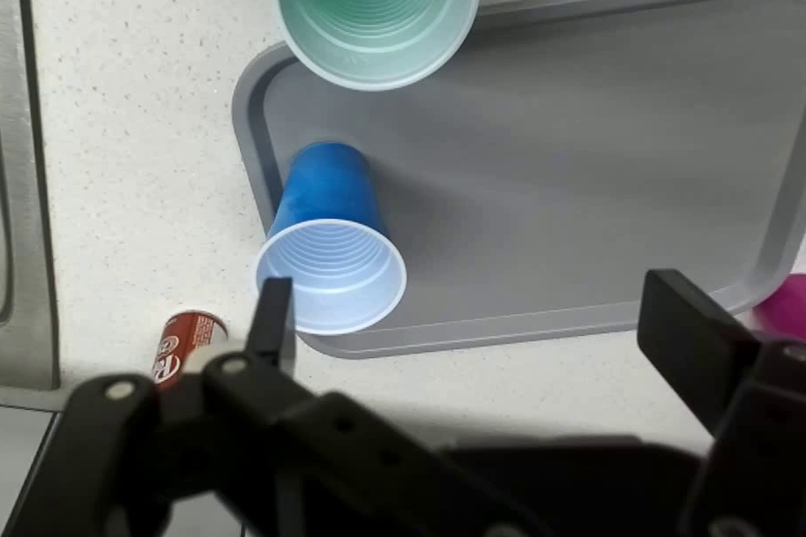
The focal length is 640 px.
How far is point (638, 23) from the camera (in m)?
0.410
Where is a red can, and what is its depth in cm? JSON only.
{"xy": [194, 330], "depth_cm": 54.7}
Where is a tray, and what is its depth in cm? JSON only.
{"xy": [609, 147], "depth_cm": 46.5}
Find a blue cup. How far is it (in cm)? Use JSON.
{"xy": [327, 249], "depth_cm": 44.9}
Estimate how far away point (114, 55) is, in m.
0.424
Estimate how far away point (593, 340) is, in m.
0.592
